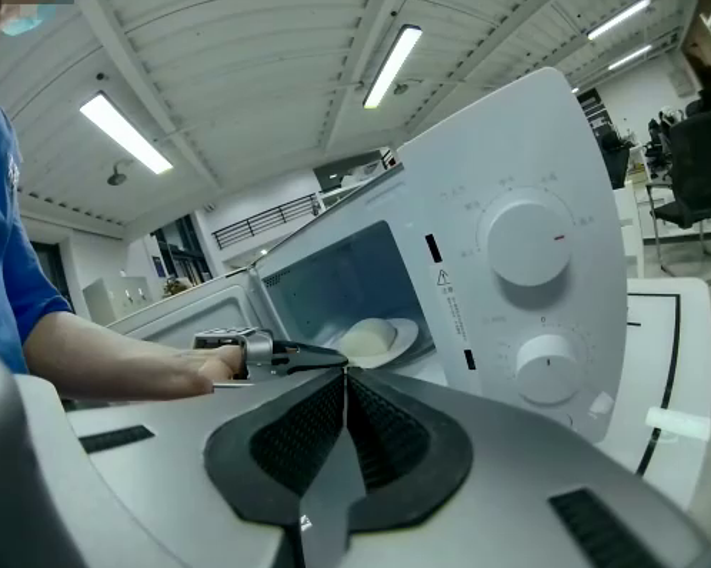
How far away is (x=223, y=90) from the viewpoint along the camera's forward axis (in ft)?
4.532

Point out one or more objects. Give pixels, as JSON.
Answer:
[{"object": "ribbed industrial ceiling", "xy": [256, 27]}]

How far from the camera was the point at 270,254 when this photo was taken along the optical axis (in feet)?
1.041

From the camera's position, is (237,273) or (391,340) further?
(237,273)

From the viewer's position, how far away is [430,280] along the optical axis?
0.554ft

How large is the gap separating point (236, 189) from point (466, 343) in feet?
12.483

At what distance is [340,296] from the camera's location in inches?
20.63

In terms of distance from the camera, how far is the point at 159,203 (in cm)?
253.7

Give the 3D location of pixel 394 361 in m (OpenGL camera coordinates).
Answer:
(0.053, -0.105, -0.284)

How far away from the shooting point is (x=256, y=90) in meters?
1.589

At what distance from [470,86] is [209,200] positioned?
4.809 metres

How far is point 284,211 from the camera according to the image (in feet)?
14.620

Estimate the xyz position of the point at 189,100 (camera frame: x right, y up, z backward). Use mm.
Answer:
(-1554, 1690, -1265)

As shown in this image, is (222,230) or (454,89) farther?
(222,230)

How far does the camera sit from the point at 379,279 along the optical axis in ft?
1.695

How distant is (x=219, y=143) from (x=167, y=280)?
301.1 centimetres

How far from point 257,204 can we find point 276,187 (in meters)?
0.561

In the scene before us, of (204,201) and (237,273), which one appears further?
(204,201)
